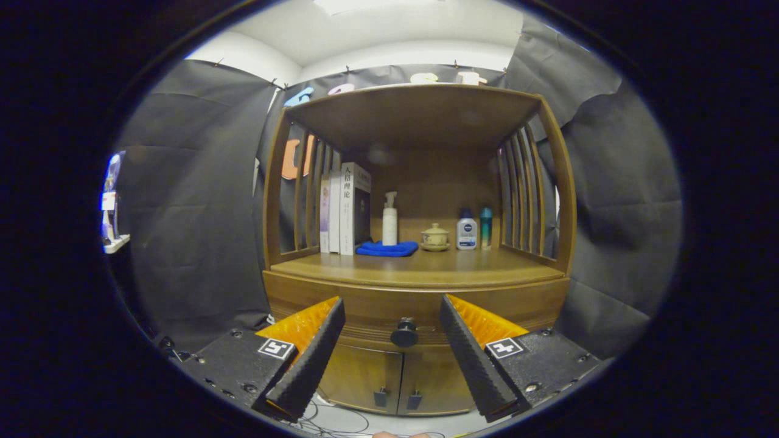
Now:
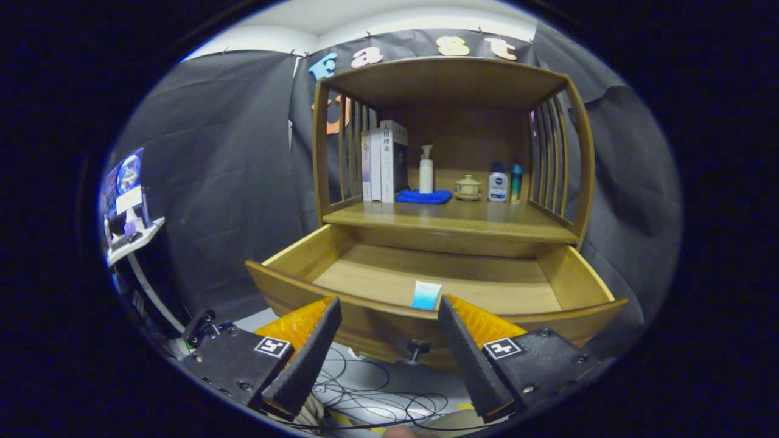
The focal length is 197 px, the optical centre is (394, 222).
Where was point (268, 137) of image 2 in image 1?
[234, 173]
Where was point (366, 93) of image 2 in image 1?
[330, 130]
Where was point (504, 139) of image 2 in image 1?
[472, 181]
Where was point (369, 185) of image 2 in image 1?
[326, 235]
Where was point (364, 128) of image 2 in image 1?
[325, 171]
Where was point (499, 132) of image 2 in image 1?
[467, 174]
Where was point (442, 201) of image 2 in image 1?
[407, 253]
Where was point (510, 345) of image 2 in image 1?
on the gripper
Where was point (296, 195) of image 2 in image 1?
[256, 240]
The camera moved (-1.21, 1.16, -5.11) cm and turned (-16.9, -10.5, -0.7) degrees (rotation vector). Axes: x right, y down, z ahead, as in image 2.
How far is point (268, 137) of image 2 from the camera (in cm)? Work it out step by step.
Match in image 1: (234, 173)
Lens distortion: too large to triangulate
Depth ≈ 84.2 cm
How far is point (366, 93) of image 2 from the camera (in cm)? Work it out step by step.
Match in image 1: (330, 130)
Lens distortion: too large to triangulate
Depth ≈ 43.5 cm
